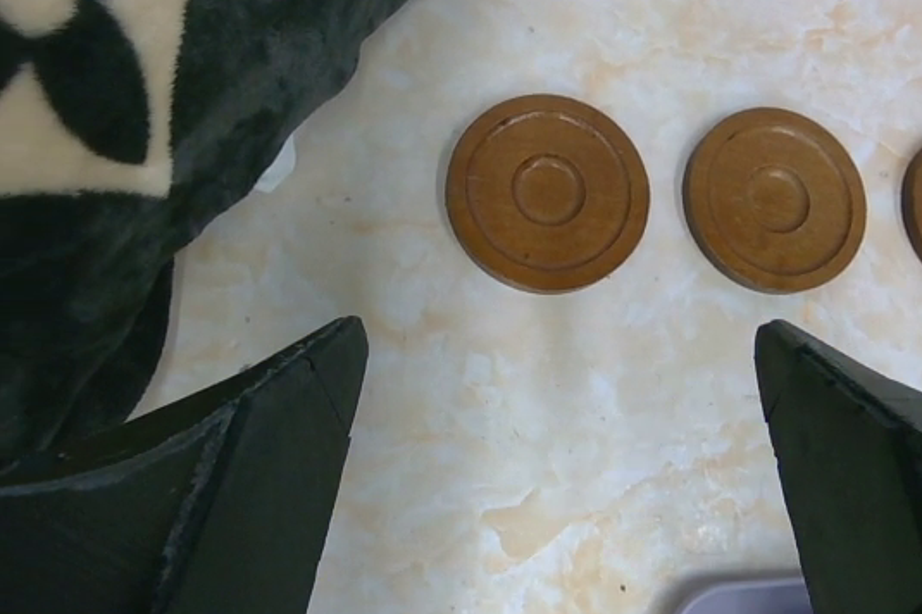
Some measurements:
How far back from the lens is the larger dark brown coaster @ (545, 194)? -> 36.2 cm
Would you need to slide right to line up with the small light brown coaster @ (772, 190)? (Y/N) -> Y
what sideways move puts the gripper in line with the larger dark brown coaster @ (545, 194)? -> Left 0.9 cm
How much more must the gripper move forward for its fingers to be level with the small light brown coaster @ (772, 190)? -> 19.6 cm
